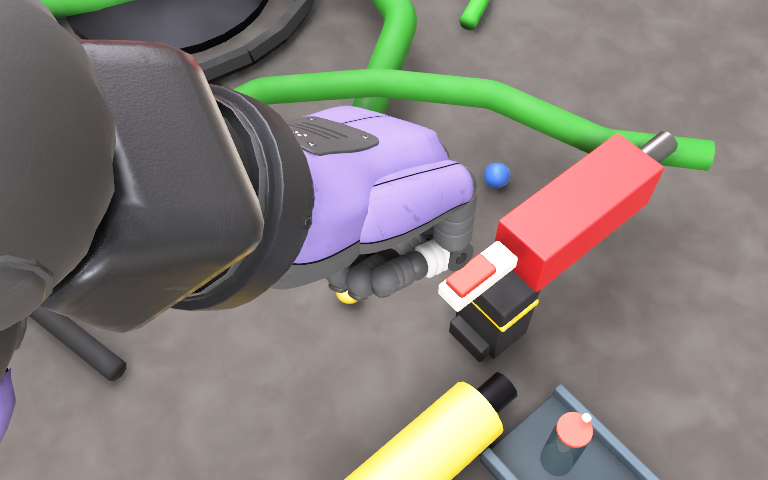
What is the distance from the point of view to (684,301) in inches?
26.12

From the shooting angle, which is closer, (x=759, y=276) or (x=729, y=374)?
(x=729, y=374)

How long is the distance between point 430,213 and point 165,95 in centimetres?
10.6

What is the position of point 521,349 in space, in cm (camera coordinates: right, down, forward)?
(12.0, 9.6, 63.9)

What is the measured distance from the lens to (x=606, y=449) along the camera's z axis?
0.582 meters

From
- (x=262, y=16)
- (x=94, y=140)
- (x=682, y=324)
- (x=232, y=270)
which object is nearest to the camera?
(x=94, y=140)

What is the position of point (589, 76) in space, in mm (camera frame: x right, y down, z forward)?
(231, -184, 824)

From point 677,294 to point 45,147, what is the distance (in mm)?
636

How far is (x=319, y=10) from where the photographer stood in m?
0.894

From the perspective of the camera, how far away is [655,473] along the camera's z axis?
1.898ft

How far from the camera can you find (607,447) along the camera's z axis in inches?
22.77

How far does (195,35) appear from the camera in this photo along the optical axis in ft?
2.784

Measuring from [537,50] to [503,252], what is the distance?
392 millimetres

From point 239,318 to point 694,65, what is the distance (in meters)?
0.579

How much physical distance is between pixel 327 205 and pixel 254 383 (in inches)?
17.09

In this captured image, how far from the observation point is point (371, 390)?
0.620 meters

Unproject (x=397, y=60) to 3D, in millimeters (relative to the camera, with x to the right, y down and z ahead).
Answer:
(14, -182, 744)

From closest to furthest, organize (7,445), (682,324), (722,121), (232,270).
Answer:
(232,270), (7,445), (682,324), (722,121)

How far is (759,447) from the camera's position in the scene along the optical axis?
1.932 feet

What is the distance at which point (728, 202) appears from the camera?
0.724 m

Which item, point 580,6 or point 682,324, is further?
point 580,6

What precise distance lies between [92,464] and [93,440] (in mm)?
20
